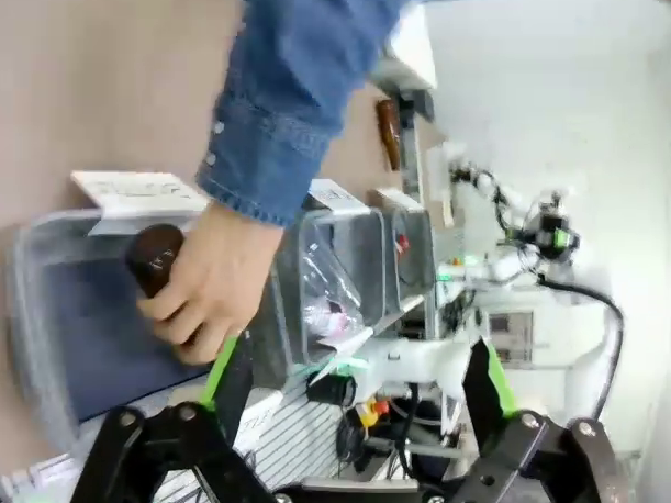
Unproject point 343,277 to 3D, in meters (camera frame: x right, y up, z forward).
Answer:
(0.013, -0.043, 0.668)

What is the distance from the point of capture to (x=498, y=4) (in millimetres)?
2988

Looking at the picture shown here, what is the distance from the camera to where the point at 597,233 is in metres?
2.839

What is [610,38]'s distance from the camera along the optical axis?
251.5 centimetres

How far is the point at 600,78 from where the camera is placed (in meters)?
2.647

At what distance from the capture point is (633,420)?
2676 mm

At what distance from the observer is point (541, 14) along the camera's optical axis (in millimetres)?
2798

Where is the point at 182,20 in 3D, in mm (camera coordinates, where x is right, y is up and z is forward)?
(-204, 312, 446)

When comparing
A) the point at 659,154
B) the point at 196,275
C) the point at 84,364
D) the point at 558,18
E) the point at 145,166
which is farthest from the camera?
the point at 558,18

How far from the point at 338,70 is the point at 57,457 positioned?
1.435ft

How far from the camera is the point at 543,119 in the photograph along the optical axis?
298.8 centimetres

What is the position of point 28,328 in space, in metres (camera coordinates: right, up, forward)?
(-0.230, -0.058, 0.231)

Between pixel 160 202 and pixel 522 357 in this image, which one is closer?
pixel 160 202

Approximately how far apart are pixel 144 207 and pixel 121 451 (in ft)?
0.945

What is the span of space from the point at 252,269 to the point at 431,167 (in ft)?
6.296

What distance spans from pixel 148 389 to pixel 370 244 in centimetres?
49.8

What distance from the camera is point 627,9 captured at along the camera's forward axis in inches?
92.25

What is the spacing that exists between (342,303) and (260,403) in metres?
0.279

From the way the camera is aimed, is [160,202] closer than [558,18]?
Yes

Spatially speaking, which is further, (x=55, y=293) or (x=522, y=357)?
(x=522, y=357)

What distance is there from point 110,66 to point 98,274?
0.230 metres

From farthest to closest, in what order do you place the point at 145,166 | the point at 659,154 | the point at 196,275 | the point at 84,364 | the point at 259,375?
the point at 659,154
the point at 259,375
the point at 145,166
the point at 84,364
the point at 196,275

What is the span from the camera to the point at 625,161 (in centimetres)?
263.8
